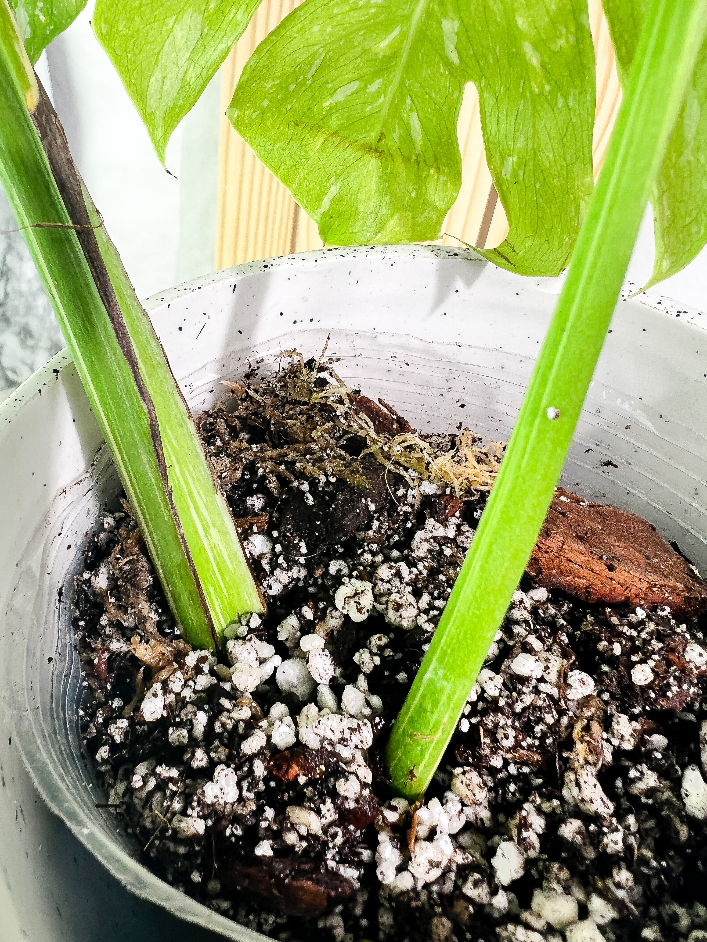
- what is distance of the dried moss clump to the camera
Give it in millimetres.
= 183
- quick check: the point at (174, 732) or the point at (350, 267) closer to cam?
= point at (174, 732)
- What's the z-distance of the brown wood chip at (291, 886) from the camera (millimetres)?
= 127
